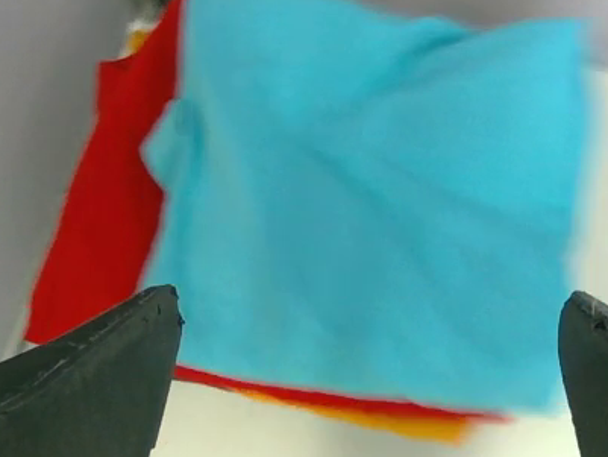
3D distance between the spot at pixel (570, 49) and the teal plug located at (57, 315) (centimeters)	Teal plug not found.
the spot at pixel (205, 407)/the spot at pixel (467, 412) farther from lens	spot at pixel (205, 407)
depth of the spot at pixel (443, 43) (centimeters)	35.2
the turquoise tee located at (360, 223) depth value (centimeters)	33.6
